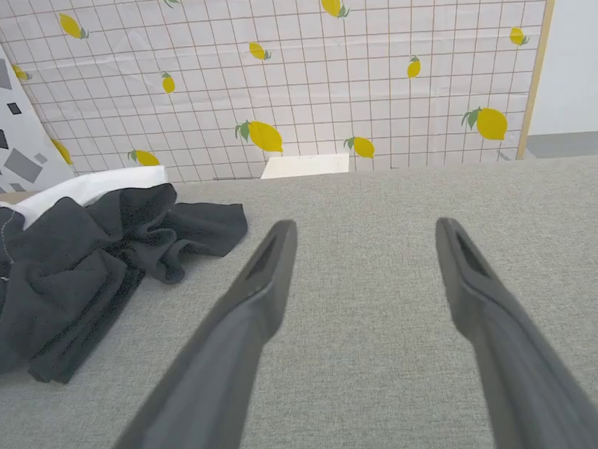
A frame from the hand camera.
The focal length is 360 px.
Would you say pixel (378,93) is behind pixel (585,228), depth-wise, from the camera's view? Yes
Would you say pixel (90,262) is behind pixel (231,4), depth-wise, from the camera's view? No
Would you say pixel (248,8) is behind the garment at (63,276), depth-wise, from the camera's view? Yes
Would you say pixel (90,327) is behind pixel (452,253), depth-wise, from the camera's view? Yes
